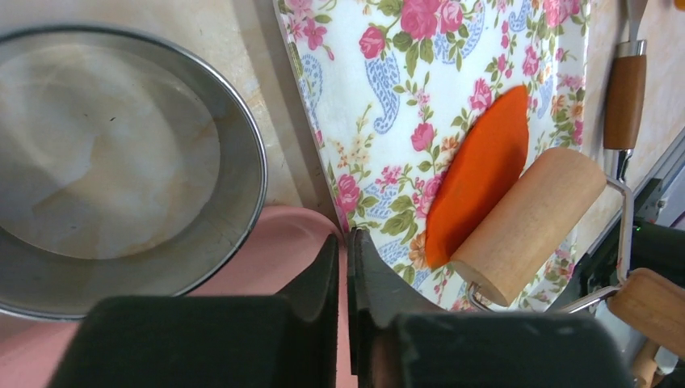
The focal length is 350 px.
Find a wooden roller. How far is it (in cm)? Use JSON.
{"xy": [502, 254], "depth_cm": 18.5}
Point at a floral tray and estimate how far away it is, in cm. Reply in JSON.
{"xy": [405, 64], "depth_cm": 16.0}
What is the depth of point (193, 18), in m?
0.11
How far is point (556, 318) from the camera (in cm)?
3.3
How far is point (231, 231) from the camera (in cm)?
11.6
